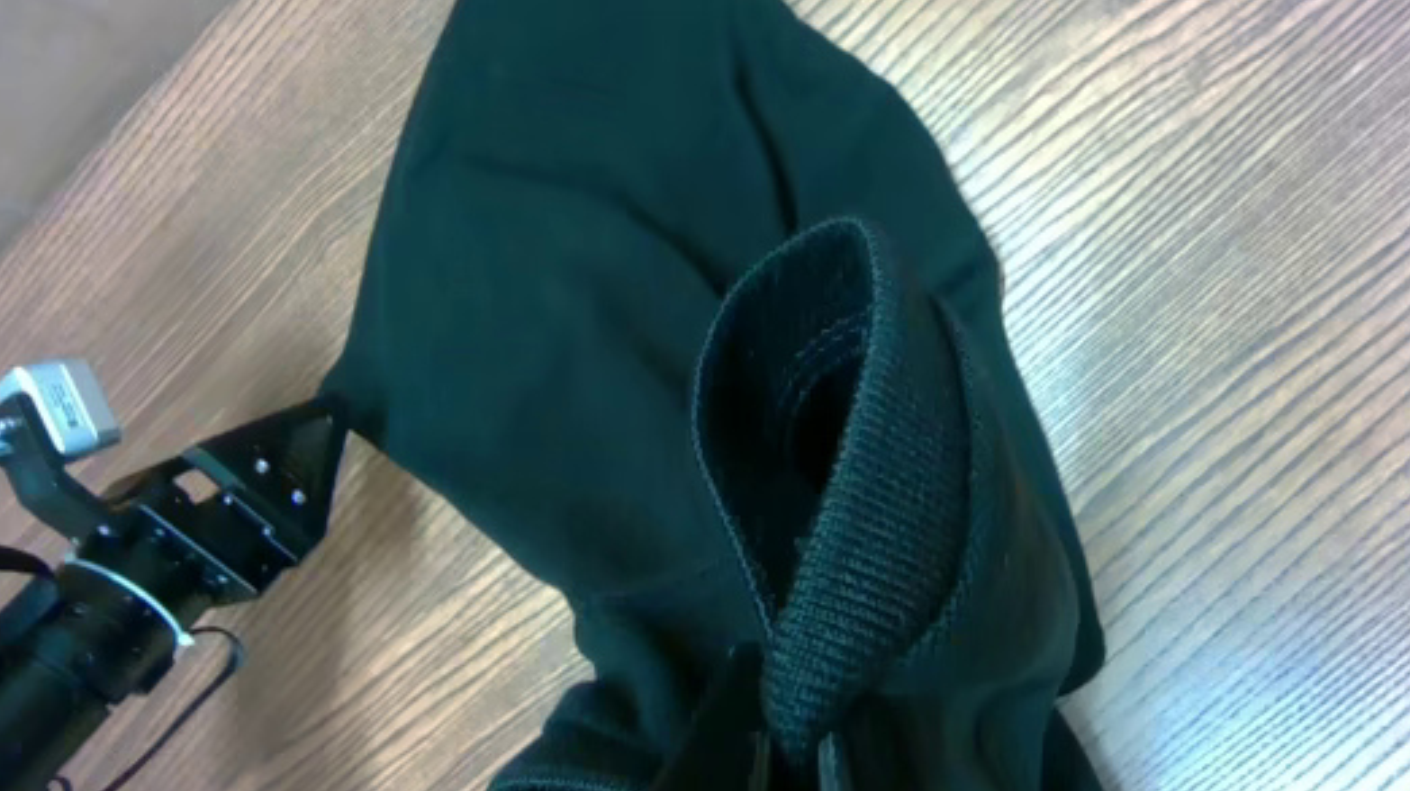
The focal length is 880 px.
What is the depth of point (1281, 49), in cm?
39.4
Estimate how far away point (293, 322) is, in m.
0.506
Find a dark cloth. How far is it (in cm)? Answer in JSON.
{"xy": [519, 322], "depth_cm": 46.0}
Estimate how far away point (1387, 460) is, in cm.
37.1
